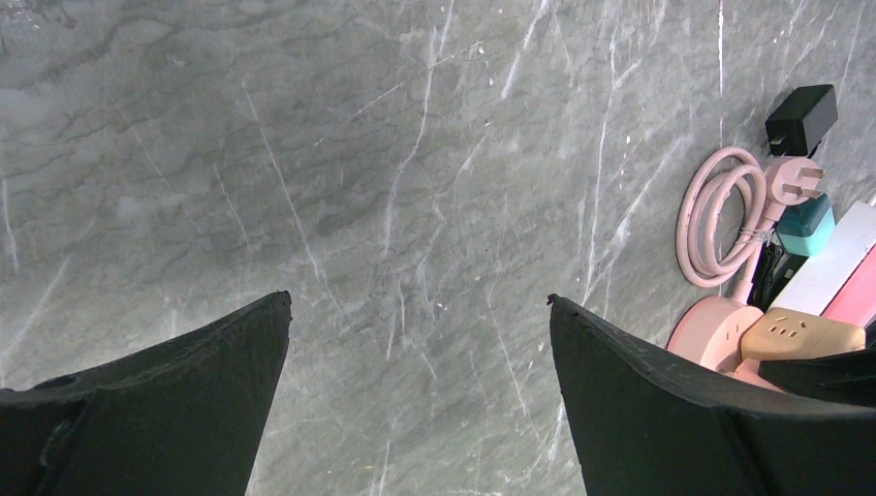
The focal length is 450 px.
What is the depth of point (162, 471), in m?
0.080
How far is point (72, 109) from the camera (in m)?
0.154
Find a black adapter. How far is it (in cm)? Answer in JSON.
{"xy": [801, 121], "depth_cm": 33.5}
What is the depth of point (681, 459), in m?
0.070
